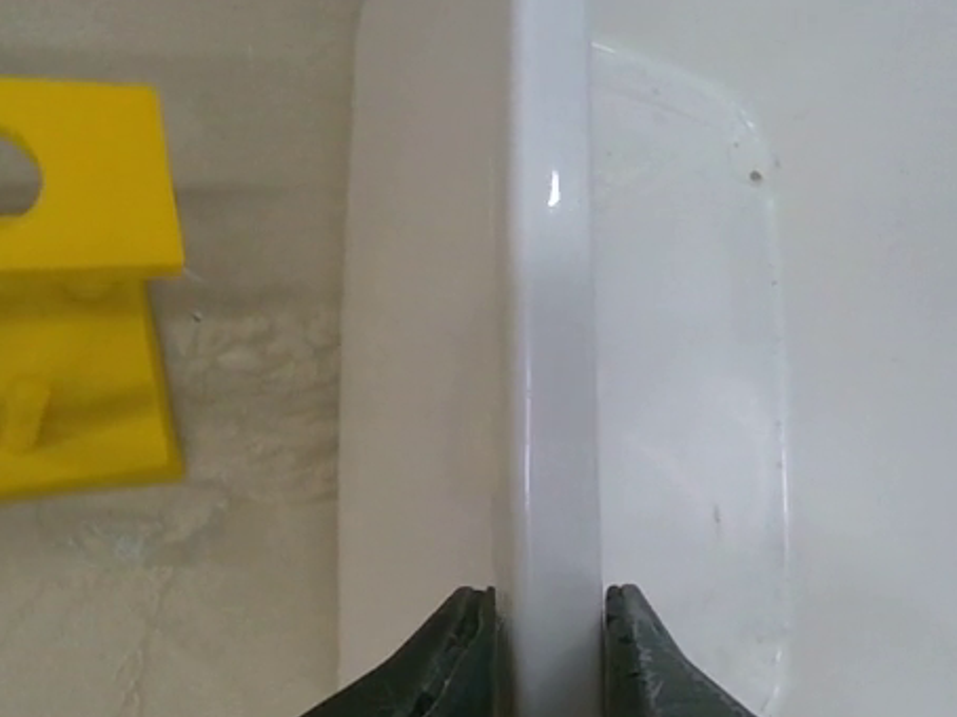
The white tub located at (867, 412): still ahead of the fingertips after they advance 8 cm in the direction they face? yes
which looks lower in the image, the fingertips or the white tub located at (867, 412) the fingertips
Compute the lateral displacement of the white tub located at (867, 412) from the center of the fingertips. right: 11.4 cm
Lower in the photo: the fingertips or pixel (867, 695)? pixel (867, 695)
